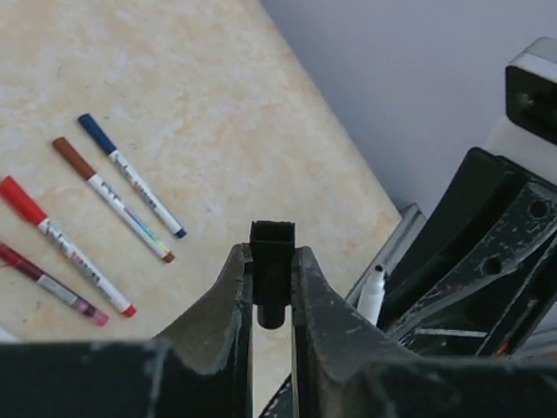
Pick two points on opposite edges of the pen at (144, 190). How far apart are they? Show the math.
Physical size ~ 14.1 cm
Edges: (81, 115), (182, 236)
Size in pixels = sqrt((182 - 81)**2 + (236 - 115)**2) = 158 px
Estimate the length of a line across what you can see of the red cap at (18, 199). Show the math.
Physical size ~ 4.1 cm
Edges: (1, 181), (40, 223)
Size in pixels = sqrt((40 - 1)**2 + (223 - 181)**2) = 57 px
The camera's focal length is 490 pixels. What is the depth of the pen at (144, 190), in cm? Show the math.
Distance = focal length * physical size / size in pixels = 490 * 14.1 / 158 = 43.7 cm
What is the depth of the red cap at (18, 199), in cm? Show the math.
Distance = focal length * physical size / size in pixels = 490 * 4.1 / 57 = 35.2 cm
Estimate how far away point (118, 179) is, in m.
0.436
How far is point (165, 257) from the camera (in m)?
0.428
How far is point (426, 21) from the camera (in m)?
0.704
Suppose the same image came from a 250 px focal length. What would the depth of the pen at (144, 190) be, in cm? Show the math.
Distance = focal length * physical size / size in pixels = 250 * 14.1 / 158 = 22.3 cm
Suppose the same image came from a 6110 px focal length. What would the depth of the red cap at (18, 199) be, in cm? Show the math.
Distance = focal length * physical size / size in pixels = 6110 * 4.1 / 57 = 439.5 cm
